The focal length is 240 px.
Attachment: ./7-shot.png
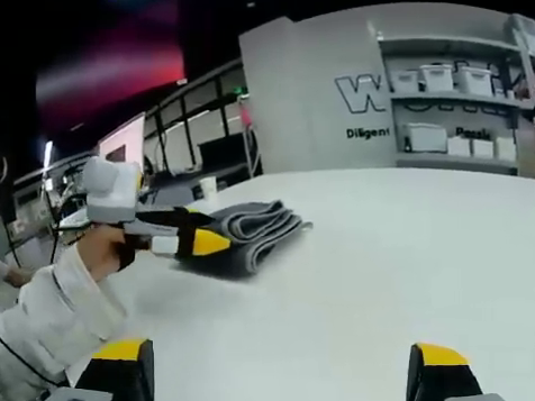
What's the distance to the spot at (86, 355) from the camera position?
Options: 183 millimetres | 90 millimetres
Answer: 183 millimetres
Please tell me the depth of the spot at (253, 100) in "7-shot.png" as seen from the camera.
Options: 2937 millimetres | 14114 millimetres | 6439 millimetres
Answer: 2937 millimetres
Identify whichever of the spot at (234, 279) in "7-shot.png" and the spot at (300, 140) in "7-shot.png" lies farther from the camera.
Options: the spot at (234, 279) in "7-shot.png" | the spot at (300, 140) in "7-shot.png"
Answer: the spot at (300, 140) in "7-shot.png"
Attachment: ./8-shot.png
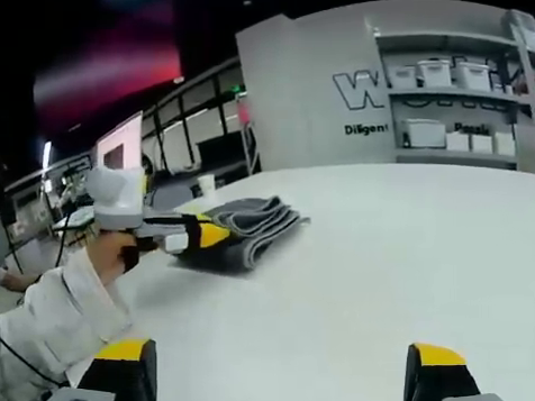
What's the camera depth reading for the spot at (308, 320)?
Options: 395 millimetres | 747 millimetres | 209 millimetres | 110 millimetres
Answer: 209 millimetres
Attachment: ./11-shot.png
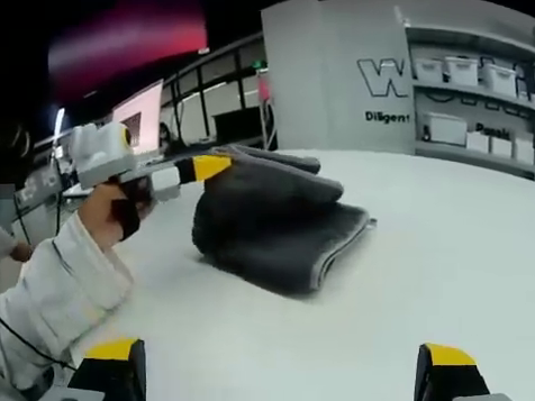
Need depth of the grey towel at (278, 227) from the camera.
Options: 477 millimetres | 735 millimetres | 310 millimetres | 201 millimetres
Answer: 310 millimetres
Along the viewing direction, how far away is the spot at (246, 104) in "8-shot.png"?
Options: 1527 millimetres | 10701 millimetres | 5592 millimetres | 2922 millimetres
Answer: 2922 millimetres
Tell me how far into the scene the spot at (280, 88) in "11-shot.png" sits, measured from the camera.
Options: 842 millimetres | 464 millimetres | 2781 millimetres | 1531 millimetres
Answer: 2781 millimetres
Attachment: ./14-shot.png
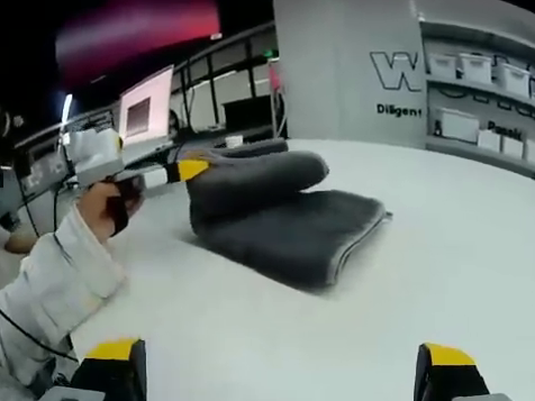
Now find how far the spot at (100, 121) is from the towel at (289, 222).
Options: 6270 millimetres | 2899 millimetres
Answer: 6270 millimetres
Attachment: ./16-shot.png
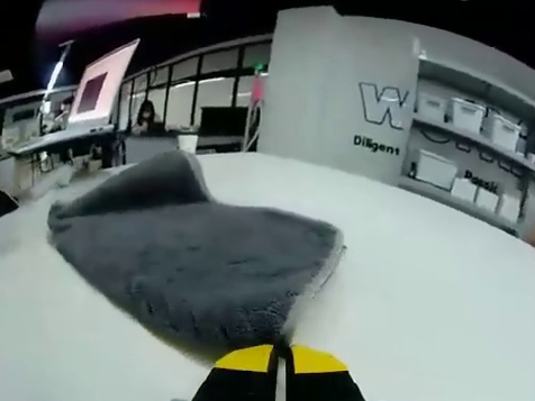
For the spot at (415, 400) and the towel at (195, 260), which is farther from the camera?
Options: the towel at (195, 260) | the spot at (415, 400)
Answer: the towel at (195, 260)
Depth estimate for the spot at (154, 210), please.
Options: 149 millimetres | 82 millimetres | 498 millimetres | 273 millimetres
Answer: 273 millimetres
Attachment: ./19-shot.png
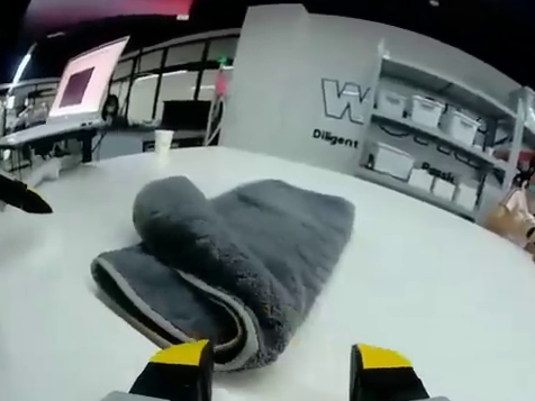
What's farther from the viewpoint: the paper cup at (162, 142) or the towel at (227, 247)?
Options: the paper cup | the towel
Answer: the paper cup
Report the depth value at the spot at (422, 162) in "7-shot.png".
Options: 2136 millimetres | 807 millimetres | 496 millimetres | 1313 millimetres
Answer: 2136 millimetres
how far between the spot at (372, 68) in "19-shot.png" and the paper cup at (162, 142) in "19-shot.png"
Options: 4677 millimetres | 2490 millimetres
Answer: 2490 millimetres
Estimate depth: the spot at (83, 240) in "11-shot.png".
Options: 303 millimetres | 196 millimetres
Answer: 196 millimetres
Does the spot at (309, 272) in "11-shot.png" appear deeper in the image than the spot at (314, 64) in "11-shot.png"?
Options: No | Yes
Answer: No
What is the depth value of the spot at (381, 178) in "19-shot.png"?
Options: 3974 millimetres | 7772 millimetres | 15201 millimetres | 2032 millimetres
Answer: 2032 millimetres
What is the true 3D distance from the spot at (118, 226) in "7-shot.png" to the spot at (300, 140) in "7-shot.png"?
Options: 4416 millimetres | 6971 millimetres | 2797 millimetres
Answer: 2797 millimetres
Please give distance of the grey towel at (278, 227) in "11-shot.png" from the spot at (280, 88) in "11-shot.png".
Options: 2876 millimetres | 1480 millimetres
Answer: 2876 millimetres
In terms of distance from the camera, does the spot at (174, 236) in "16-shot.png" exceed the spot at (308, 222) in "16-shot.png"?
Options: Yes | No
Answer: No
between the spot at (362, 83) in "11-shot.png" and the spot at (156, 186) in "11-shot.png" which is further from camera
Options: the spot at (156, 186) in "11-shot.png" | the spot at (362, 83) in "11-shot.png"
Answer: the spot at (362, 83) in "11-shot.png"
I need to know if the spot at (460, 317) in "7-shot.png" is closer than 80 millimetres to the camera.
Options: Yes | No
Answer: No
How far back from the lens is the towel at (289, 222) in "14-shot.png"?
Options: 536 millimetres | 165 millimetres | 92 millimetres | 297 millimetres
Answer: 297 millimetres
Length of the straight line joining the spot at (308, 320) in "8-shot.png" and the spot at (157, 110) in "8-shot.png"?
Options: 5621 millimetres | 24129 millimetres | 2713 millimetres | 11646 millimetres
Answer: 5621 millimetres
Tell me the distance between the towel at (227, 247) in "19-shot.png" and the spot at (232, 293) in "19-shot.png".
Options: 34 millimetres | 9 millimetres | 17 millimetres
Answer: 34 millimetres
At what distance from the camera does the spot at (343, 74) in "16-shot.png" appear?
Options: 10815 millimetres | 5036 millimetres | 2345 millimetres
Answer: 2345 millimetres
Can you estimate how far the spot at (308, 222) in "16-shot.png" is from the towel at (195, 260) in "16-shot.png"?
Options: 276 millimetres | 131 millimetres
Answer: 131 millimetres
